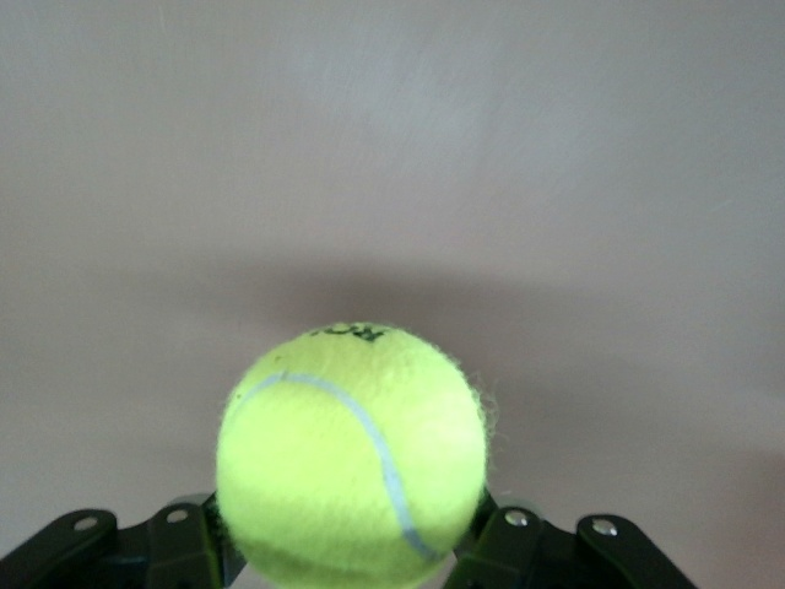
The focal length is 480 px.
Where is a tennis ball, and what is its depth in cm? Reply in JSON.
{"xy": [352, 441], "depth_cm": 10.3}
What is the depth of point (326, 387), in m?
0.109
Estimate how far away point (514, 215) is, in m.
0.218
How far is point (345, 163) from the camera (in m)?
0.216
